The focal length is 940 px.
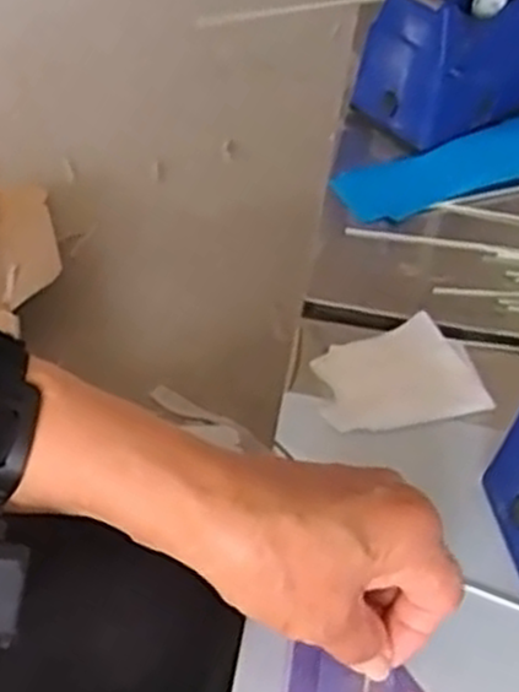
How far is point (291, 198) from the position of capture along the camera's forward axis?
4.197ft

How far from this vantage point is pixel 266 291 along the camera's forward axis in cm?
115.5

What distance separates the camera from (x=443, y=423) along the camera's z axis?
18.70 inches

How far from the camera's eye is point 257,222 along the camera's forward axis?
4.159 feet

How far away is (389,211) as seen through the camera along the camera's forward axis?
589 millimetres

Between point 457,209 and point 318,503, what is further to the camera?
point 457,209

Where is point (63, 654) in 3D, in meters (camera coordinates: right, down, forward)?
(-0.070, 0.110, 0.331)

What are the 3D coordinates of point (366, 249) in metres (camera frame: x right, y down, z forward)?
(0.062, -0.057, 0.563)

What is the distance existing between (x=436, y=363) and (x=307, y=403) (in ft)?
0.241

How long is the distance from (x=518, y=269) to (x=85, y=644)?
341 mm

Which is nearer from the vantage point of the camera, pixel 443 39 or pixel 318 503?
pixel 318 503

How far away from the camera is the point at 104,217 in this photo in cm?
128.3

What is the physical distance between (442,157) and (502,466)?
0.271 metres

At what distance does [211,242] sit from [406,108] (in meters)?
0.654

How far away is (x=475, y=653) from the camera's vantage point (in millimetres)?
387

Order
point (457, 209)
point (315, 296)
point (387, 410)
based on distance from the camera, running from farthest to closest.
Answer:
point (457, 209) → point (315, 296) → point (387, 410)

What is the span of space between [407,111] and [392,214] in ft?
0.247

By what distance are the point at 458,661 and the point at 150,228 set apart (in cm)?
95.9

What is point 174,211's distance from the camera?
1.304m

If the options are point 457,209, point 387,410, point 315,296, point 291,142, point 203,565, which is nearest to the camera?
point 203,565

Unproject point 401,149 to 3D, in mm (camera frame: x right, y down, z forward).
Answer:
(92, -129, 628)

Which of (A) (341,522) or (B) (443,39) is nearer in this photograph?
(A) (341,522)

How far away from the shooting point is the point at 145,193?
52.44 inches
